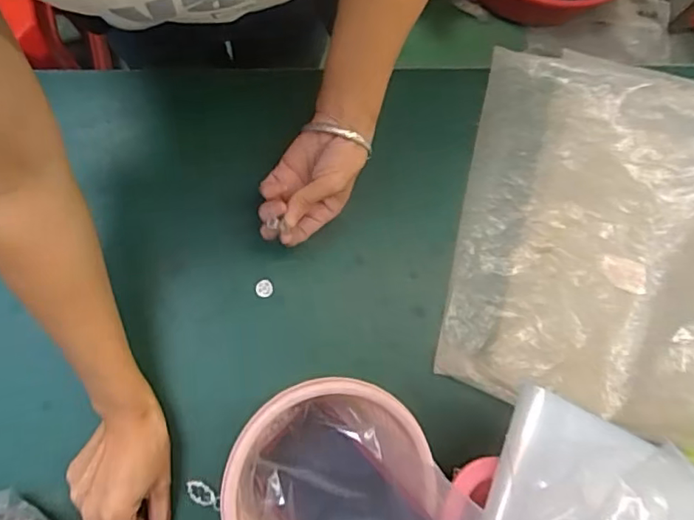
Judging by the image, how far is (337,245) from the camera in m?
0.546

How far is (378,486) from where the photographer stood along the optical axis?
1.420 ft

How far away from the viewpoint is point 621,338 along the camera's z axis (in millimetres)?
559

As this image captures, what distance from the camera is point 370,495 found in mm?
431

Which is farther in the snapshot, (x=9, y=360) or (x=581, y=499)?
(x=9, y=360)

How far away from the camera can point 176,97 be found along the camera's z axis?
558 mm

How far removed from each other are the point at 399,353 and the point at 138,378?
0.226 meters

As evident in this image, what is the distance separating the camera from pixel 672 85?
1.969 ft

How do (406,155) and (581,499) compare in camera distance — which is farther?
(406,155)

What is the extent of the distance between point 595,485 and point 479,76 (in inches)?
15.12

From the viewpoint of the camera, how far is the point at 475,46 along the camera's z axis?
1405 mm

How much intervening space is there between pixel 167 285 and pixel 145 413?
0.119m

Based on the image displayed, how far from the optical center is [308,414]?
480 millimetres

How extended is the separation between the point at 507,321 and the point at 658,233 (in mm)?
176

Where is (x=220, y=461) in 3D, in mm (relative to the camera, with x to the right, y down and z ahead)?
(-110, 165, 499)

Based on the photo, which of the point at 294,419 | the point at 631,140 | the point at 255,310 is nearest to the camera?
the point at 294,419

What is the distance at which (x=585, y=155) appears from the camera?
0.584 m

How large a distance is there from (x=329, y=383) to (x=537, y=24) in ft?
4.411

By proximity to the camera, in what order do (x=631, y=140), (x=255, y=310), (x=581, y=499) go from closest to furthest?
(x=581, y=499)
(x=255, y=310)
(x=631, y=140)

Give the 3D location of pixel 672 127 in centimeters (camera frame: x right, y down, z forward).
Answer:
(31.8, -13.6, 57.9)

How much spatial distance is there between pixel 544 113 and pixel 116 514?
1.719ft

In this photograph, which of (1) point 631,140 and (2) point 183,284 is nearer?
(2) point 183,284

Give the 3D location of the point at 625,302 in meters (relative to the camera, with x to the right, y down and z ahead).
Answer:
(0.255, 0.034, 0.568)
